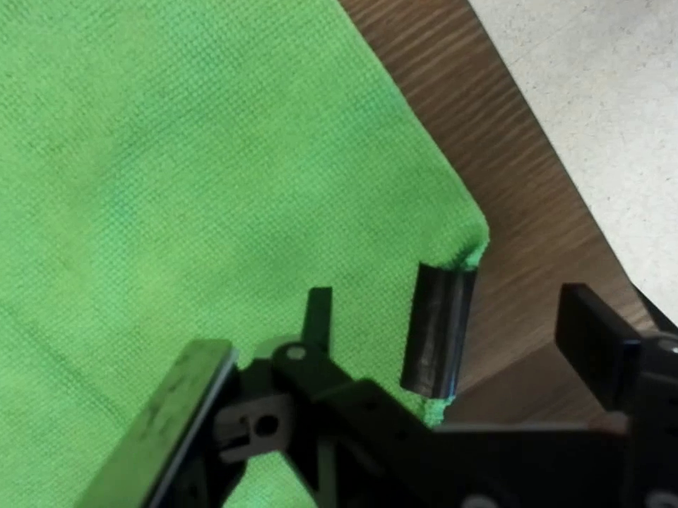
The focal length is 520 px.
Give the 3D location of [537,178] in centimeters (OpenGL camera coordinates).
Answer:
(6.9, 2.7, -17.8)

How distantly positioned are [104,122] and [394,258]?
10.6 centimetres

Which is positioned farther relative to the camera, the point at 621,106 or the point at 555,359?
the point at 621,106

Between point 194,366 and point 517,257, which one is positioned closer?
point 194,366

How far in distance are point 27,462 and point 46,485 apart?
0.038ft

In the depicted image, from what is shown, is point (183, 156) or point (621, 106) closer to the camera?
point (183, 156)

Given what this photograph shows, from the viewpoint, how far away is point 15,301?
0.615 ft

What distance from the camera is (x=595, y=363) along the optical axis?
141mm

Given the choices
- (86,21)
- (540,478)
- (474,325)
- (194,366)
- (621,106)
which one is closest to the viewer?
(540,478)

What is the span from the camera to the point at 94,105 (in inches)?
6.70

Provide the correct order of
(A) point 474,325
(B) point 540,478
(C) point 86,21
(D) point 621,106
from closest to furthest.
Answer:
(B) point 540,478 < (C) point 86,21 < (A) point 474,325 < (D) point 621,106

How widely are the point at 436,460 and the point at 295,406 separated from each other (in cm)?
4.1

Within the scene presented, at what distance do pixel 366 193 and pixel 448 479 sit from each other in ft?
0.392

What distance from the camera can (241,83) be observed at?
169 mm

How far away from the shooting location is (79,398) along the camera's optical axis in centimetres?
19.7

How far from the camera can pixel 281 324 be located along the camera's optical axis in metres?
0.192

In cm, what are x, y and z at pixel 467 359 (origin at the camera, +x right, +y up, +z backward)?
(4.9, -4.1, -19.6)

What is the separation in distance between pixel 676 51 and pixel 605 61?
0.411 feet

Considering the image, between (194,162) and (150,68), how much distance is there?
3.2 centimetres

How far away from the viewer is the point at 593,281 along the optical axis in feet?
0.619

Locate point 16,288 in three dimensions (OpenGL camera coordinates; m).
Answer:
(-0.112, -0.012, -0.186)

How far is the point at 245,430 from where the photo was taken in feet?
0.374

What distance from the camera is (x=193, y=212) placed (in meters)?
0.180
